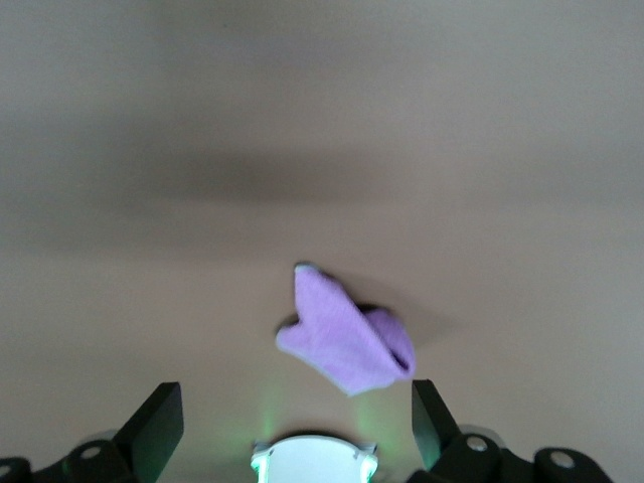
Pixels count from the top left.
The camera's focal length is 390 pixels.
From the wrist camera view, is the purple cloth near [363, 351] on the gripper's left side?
no
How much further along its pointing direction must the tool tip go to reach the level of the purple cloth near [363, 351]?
roughly 20.7 centimeters
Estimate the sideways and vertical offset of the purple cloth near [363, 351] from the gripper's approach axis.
5.1 centimeters right / 7.0 centimeters down
